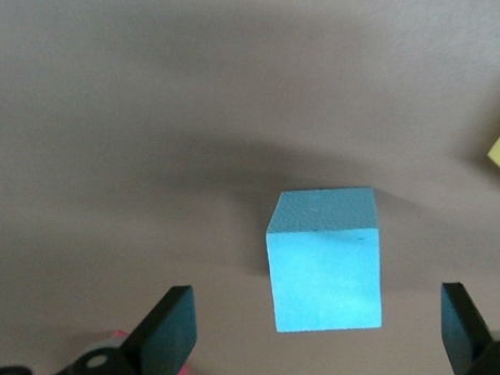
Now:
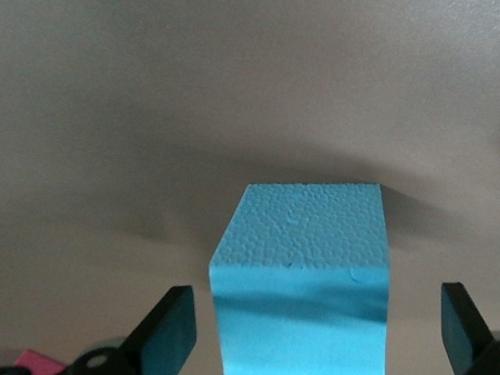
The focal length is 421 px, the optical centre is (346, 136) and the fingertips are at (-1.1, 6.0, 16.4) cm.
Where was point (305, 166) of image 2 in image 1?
[320, 176]
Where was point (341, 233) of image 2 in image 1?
[346, 213]
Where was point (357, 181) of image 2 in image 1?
[356, 186]
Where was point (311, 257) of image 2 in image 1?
[329, 226]
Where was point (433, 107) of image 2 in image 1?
[404, 132]
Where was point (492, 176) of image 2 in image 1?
[449, 177]
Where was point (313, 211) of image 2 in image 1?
[328, 204]
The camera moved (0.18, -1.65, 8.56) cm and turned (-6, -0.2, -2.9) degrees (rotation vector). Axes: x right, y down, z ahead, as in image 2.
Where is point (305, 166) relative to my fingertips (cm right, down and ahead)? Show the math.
Match in image 1: (320, 176)
Lens distortion: small
Corrected for the turn = (320, 176) rotated by (6, 0.2, 2.9) degrees = (321, 130)
Disparity in y = 130 - 166 = -36 px
Pixels from centre = 130 - 136 = -6 px
Depth = (focal length · move down - pixels from centre · move ahead) / disparity = (421 · (-1.65) - (-6) · 8.56) / (-36) = (-694.65 - (-51.36)) / (-36) = -643.29 / (-36) = 17.9 cm
Right of the camera = (x - centre x) · depth / focal length = (305 - 346) · 17.9 / 421 = -1.7 cm
Down from the camera = (y - centre y) · depth / focal length = (166 - 136) · 17.9 / 421 = 1.3 cm
From the fingertips = (right, down, depth) - fingertips = (-1.7, 1.3, 17.9) - (-1.1, 6.0, 16.4) = (-0.6, -4.7, 1.5) cm
Would the fingertips close on that exact spot? no
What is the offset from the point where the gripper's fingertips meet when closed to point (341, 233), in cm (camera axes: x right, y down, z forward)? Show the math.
Match in image 1: (346, 213)
Lens distortion: small
Corrected for the turn = (346, 213) rotated by (6, 0.2, 2.9) degrees = (345, 168)
Disparity in y = 168 - 233 = -65 px
Pixels from centre = 168 - 136 = 32 px
Depth = (focal length · move down - pixels from centre · move ahead) / disparity = (421 · (-1.65) - 32 · 8.56) / (-65) = (-694.65 - 273.92) / (-65) = -968.57 / (-65) = 14.9 cm
Right of the camera = (x - centre x) · depth / focal length = (341 - 346) · 14.9 / 421 = -0.2 cm
Down from the camera = (y - centre y) · depth / focal length = (233 - 136) · 14.9 / 421 = 3.4 cm
From the fingertips = (right, down, depth) - fingertips = (-0.2, 3.4, 14.9) - (-1.1, 6.0, 16.4) = (0.9, -2.6, -1.5) cm
Would the fingertips close on that exact spot? no
